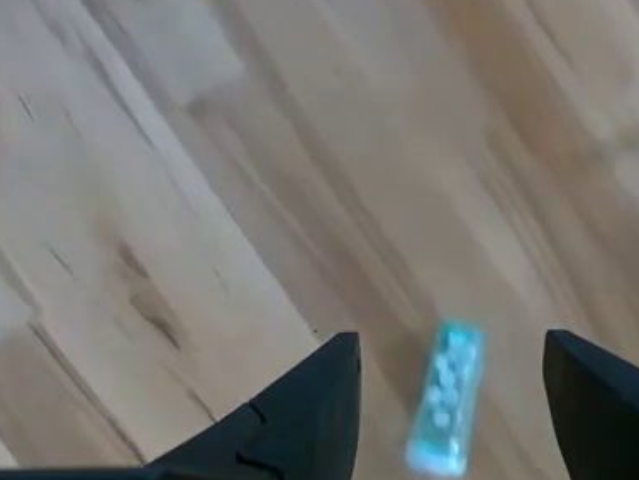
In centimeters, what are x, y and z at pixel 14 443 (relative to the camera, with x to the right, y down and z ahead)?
(-12.8, 8.7, 25.3)

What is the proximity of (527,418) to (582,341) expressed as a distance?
174 millimetres

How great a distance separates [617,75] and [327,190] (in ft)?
0.51

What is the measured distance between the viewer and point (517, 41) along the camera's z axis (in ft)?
0.85

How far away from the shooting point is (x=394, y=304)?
252 mm

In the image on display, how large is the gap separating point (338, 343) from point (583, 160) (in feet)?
0.68

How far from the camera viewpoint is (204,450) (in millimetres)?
64

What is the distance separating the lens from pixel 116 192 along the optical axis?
0.855ft

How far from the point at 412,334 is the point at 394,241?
4.4 cm

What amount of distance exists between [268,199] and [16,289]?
0.373ft

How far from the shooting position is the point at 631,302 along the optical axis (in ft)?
0.81

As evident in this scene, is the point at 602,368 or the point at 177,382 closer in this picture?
the point at 602,368

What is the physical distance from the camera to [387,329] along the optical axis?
0.25 m

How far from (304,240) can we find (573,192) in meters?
0.13

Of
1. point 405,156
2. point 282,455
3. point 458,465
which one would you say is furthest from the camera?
point 405,156

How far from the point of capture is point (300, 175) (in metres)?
0.26

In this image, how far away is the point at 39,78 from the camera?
266mm

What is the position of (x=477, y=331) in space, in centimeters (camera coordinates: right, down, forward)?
(7.4, 4.3, 24.7)

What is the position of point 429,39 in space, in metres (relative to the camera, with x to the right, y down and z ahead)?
(0.053, -0.096, 0.262)

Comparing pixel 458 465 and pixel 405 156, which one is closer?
pixel 458 465

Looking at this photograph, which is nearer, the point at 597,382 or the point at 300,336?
the point at 597,382

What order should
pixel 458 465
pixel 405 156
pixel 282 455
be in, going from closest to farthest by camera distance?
pixel 282 455 → pixel 458 465 → pixel 405 156

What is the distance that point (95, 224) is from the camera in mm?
260
